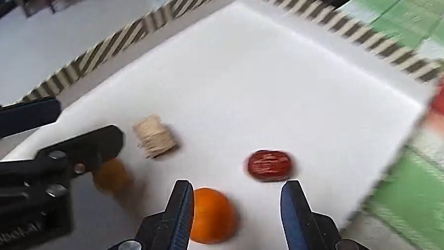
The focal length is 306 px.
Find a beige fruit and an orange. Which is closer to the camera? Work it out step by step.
Beige fruit: at (156, 136), depth: about 18.9 cm
Orange: at (211, 216), depth: about 15.0 cm
Comparison: 15.0 < 18.9
Closer to the camera: orange
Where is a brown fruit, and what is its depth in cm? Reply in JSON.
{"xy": [113, 176], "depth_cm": 18.4}
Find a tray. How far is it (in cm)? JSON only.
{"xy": [279, 59], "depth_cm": 25.2}
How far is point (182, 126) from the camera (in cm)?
21.9
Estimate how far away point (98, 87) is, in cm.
25.2
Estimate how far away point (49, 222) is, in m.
0.091
